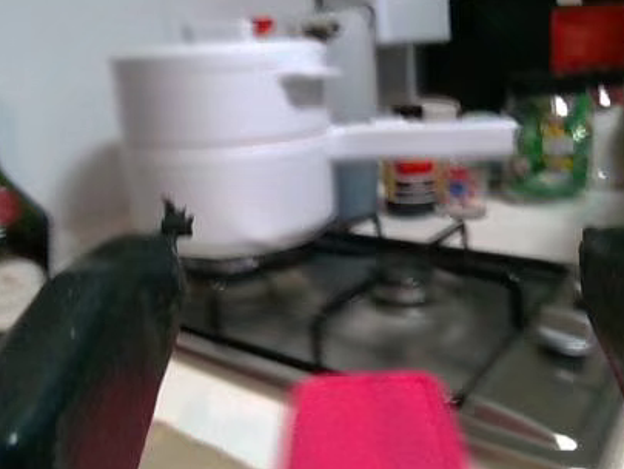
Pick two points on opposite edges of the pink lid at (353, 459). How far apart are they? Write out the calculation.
True size ≈ 6.3 cm
Endpoints: (284, 459), (467, 459)
Size in the image = 467 - 284 = 183 px
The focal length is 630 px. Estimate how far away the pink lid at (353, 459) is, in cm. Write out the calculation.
Depth = focal length * true size / size in the image = 630 * 6.3 / 183 = 21.7 cm
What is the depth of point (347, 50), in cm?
70.2
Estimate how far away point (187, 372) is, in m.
0.425
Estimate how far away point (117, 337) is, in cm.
7.0
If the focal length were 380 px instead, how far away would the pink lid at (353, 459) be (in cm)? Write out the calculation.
Depth = focal length * true size / size in the image = 380 * 6.3 / 183 = 13.1 cm
